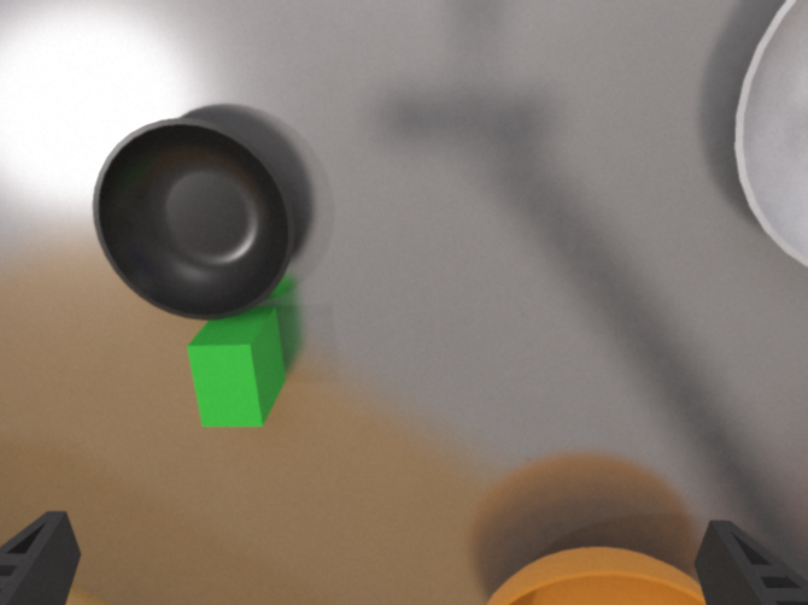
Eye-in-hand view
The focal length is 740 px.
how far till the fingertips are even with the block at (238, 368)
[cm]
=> approximately 20.2 cm
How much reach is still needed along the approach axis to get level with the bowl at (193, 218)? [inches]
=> approximately 10.3 in
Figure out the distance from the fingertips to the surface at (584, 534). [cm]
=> approximately 34.4 cm
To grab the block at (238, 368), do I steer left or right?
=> left
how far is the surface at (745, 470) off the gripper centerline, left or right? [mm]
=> 197 mm right
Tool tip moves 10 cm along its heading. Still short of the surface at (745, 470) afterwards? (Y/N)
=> Y
